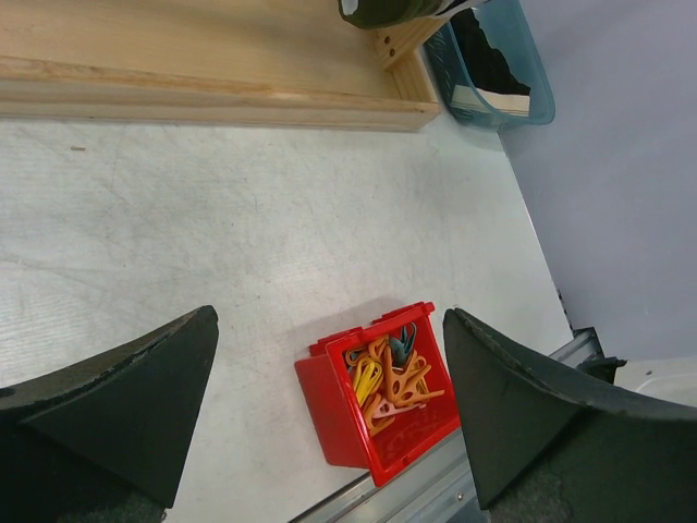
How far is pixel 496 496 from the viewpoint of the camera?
0.10 m

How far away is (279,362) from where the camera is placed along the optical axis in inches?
15.80

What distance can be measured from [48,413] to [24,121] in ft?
1.17

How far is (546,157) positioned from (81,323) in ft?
2.68

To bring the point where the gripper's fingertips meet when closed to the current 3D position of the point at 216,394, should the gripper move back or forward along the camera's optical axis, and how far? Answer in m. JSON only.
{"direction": "forward", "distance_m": 0.207}

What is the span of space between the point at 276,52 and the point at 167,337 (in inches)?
19.08

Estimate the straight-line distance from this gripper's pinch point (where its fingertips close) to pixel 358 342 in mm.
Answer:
221

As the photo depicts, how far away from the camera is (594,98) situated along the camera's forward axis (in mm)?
749

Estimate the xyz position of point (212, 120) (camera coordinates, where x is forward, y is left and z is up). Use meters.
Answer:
(0.428, 0.134, 0.147)

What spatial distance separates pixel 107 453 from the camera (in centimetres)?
8.2

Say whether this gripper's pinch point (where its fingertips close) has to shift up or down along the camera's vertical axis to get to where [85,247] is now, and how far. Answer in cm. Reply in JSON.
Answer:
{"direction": "up", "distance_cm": 3.1}

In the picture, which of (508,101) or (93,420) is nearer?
(93,420)

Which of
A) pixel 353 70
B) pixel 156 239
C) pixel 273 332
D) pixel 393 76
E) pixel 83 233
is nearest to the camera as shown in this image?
pixel 83 233

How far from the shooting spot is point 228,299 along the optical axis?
388mm

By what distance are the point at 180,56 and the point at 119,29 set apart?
5.6 centimetres

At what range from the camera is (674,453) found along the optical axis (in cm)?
4.8

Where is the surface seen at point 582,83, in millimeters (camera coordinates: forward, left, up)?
(759, -423, 328)

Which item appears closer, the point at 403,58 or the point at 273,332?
the point at 273,332

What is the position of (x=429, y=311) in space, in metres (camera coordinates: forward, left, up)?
(0.431, -0.084, -0.045)

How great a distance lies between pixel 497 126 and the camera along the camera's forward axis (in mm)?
781

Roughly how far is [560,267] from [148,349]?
866mm

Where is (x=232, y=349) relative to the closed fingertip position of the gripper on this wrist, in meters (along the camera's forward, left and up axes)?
(0.228, 0.095, -0.056)

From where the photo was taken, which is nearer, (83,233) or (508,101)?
(83,233)

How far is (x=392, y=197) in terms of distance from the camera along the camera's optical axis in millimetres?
569

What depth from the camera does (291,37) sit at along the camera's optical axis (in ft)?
1.75

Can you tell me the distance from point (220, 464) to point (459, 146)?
59.1cm

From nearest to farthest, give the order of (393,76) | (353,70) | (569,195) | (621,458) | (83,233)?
(621,458) → (83,233) → (353,70) → (393,76) → (569,195)
